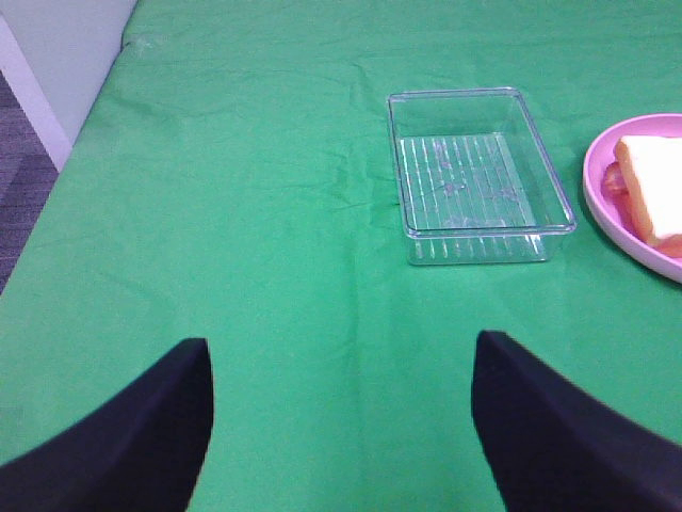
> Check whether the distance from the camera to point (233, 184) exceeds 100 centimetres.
No
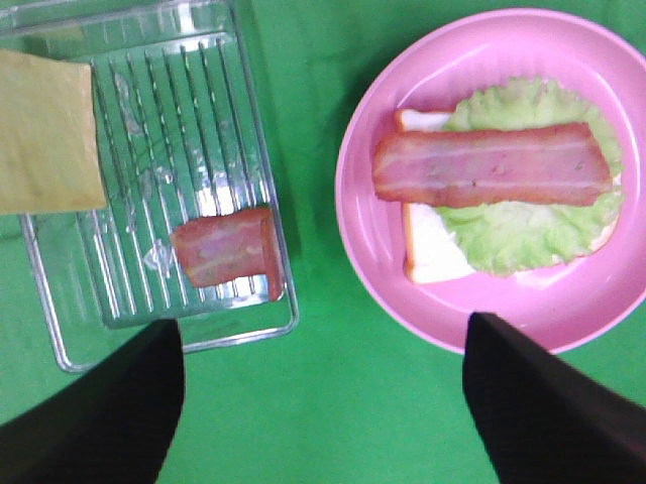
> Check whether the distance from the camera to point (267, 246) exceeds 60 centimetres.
No
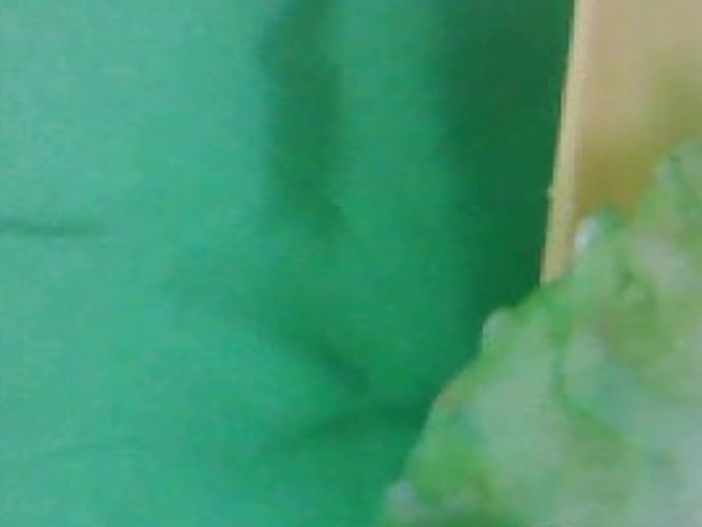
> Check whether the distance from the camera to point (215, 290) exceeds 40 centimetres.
No
